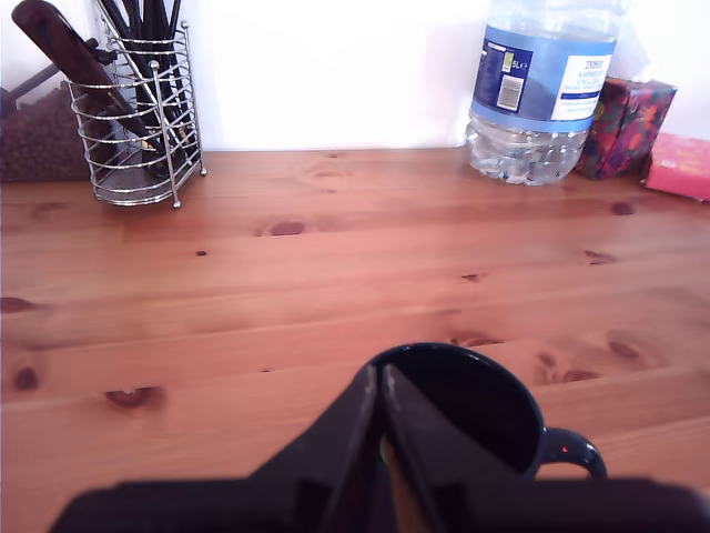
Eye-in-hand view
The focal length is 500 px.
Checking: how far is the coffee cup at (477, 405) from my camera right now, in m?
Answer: Its depth is about 0.25 metres.
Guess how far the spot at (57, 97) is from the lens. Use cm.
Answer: Looks like 52 centimetres.
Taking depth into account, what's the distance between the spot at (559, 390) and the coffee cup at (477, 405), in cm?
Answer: Around 14 centimetres.
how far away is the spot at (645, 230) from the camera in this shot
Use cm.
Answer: That's 58 centimetres.
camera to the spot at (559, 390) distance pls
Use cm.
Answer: Depth: 36 centimetres.
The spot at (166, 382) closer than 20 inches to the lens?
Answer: yes
